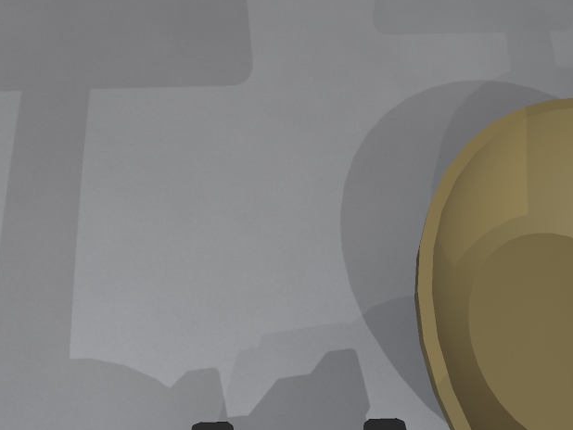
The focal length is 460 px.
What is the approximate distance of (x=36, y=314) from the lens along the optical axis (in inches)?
4.48

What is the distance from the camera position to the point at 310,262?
12.8cm

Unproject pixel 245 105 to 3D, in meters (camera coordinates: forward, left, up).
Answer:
(0.144, 0.013, 0.034)

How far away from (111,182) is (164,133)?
0.81 inches

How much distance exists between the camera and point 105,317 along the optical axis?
11.5 cm

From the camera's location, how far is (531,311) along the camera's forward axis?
0.415 ft

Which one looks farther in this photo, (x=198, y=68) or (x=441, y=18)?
(x=441, y=18)

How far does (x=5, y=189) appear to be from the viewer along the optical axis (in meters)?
0.12

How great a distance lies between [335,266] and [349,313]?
0.01 metres

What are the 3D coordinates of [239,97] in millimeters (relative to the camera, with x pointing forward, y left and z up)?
(144, 14, 36)

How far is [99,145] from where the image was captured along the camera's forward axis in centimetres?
13.2

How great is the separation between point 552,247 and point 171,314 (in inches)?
4.32

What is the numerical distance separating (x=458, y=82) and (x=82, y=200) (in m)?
0.13

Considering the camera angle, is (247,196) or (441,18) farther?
(441,18)

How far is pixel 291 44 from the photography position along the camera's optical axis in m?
0.15

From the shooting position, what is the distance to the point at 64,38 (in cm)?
14.4
